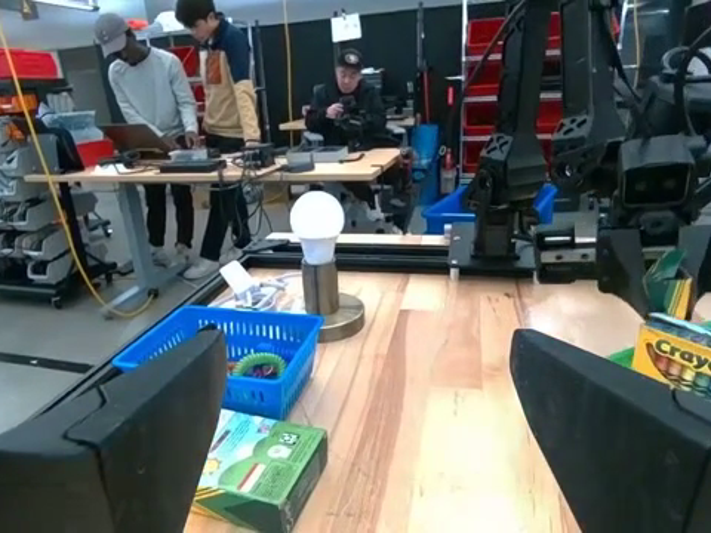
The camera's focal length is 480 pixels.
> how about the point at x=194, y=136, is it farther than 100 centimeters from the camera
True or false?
True.
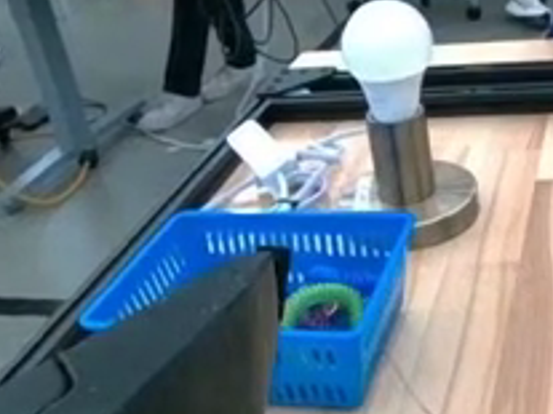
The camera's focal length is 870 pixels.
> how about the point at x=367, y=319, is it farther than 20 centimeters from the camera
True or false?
True.
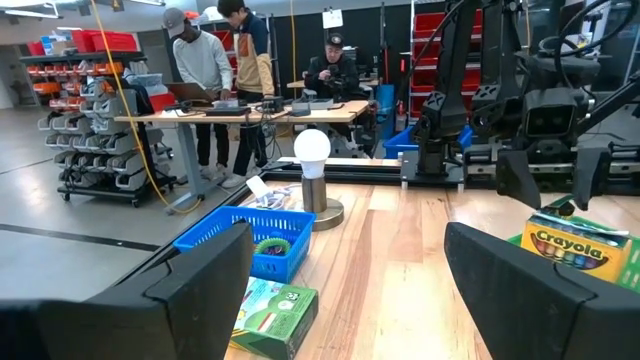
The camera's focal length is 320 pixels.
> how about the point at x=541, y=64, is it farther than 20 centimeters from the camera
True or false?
True.
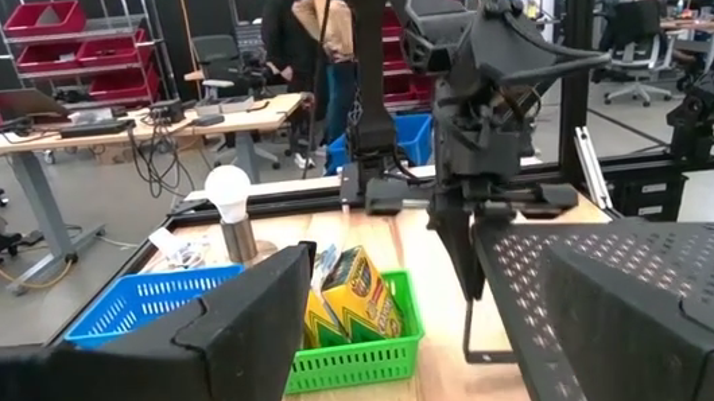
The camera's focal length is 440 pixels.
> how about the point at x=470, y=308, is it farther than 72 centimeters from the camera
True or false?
False.
